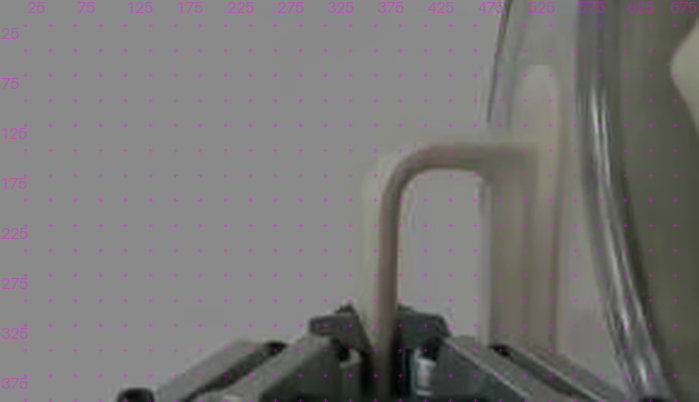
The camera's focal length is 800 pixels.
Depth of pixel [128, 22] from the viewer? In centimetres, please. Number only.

52.1

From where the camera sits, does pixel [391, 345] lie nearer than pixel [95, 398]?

Yes.

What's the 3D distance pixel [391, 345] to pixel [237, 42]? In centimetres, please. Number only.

34.5

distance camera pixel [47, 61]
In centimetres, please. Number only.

52.1

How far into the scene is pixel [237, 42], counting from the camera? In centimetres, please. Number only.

52.8

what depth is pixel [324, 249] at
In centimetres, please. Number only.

54.2

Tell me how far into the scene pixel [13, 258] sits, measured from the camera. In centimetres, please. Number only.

53.9

